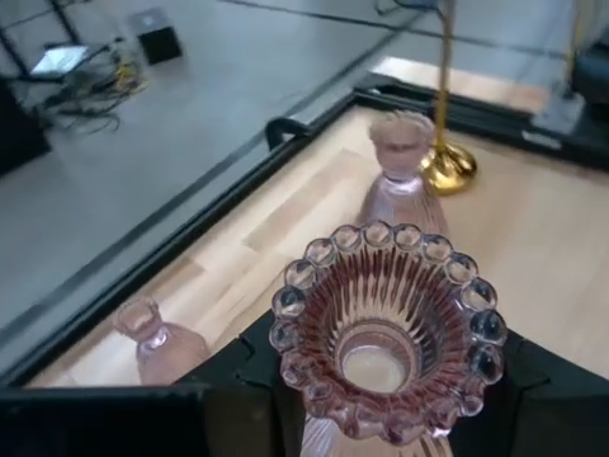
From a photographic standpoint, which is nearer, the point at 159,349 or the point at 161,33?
the point at 159,349

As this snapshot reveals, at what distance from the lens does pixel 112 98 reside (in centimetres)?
293.6

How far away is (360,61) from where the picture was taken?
9.216 ft

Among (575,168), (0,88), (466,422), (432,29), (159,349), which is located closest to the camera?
(466,422)

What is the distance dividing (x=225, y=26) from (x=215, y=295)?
364.9 centimetres

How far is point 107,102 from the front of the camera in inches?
114.18

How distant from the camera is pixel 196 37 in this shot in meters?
3.516

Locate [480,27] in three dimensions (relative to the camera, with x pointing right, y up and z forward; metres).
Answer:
(1.206, 1.380, 2.740)

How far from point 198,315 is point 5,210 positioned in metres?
2.273

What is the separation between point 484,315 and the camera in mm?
74

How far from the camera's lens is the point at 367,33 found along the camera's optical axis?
3093mm

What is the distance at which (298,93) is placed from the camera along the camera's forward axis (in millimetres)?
2630

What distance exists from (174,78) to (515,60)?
229.9cm

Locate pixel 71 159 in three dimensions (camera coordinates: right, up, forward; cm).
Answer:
(-134.8, 40.0, 246.3)

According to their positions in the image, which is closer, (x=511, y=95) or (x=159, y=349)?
(x=159, y=349)

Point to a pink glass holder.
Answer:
(387,328)

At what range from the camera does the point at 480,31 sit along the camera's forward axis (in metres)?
2.696

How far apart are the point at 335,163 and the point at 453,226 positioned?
0.333 metres
